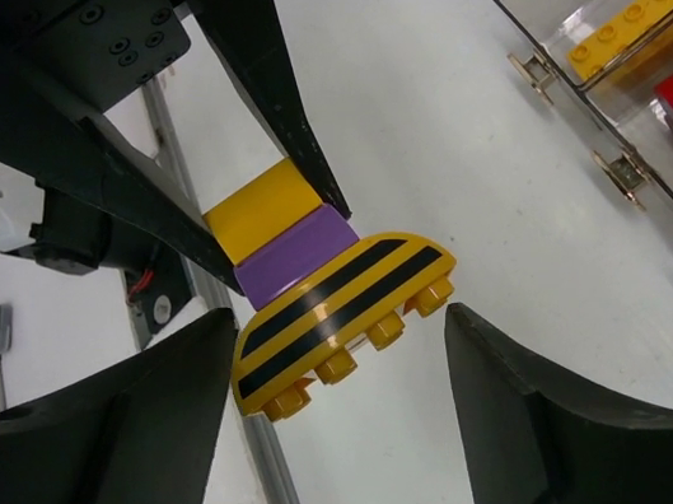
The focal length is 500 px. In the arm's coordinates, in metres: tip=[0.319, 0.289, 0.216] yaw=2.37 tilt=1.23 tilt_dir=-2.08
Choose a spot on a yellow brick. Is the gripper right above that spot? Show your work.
Yellow brick: at (276, 199)
Going straight down, the gripper lands at: (339, 315)
Gap right in the picture ≈ -0.009 m
Gap up in the picture ≈ 0.033 m
Picture right, in the arm's axes = (cos(yaw), sin(yaw)) = (cos(2.37), sin(2.37)) = (-0.717, 0.697)
Picture up, in the arm's axes = (-sin(yaw), cos(yaw)) = (-0.697, -0.717)
Move = gap right × picture right + gap up × picture up = -0.009 × (-0.717, 0.697) + 0.033 × (-0.697, -0.717) = (-0.017, -0.030) m
Target = tip + move = (0.319, 0.289) + (-0.017, -0.030) = (0.302, 0.259) m
Distance to move = √((-0.017)² + (-0.030)²) = 0.034 m
Lined up (within 0.02 m)? 0.034 ≥ 0.02, so no
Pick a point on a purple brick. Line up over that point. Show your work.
Purple brick: at (322, 234)
Going straight down, the gripper lands at: (339, 315)
Gap right in the picture ≈ 0.011 m, after correcting for the viewing angle (in raw pixels, the point is left of the landing spot)
Gap up in the picture ≈ 0.018 m
Picture right, in the arm's axes = (cos(yaw), sin(yaw)) = (cos(2.37), sin(2.37)) = (-0.717, 0.697)
Picture up, in the arm's axes = (-sin(yaw), cos(yaw)) = (-0.697, -0.717)
Move = gap right × picture right + gap up × picture up = 0.011 × (-0.717, 0.697) + 0.018 × (-0.697, -0.717) = (-0.020, -0.005) m
Target = tip + move = (0.319, 0.289) + (-0.020, -0.005) = (0.299, 0.284) m
Distance to move = √((-0.020)² + (-0.005)²) = 0.021 m
Lined up to begin with (within 0.02 m)? 0.021 ≥ 0.02, so no
